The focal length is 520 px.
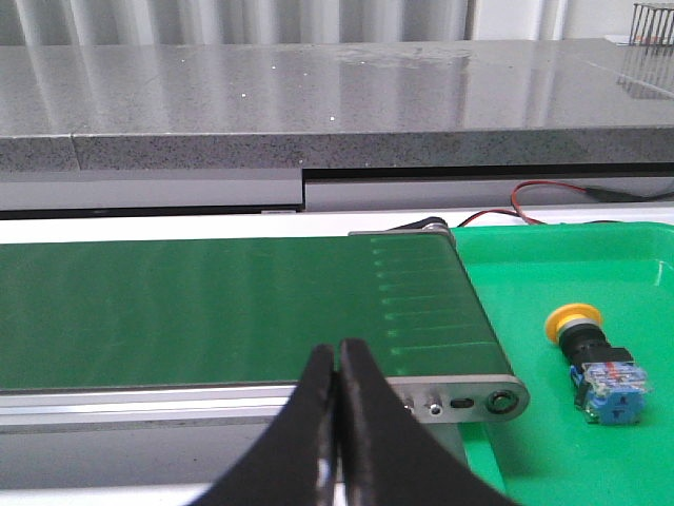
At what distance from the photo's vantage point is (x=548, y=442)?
304 mm

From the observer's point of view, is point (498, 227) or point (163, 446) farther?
point (498, 227)

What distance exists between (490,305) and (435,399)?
185mm

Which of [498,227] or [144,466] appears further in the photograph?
[498,227]

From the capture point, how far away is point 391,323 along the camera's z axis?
0.977ft

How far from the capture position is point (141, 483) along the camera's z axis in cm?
28.6

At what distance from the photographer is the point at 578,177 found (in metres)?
0.577

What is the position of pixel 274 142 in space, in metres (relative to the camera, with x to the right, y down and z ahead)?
(-0.061, -0.100, 0.530)

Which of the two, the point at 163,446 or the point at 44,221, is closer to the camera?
the point at 163,446

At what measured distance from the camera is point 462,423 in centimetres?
27.6

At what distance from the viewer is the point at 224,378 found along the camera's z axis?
0.856ft

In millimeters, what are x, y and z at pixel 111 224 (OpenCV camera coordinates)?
(-239, -18, 561)

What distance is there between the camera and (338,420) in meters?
0.089

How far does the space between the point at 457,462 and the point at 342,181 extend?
0.513 m

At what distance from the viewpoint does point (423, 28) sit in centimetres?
102.2

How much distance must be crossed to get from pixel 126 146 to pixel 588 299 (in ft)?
1.481

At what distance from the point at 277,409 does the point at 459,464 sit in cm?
20.3
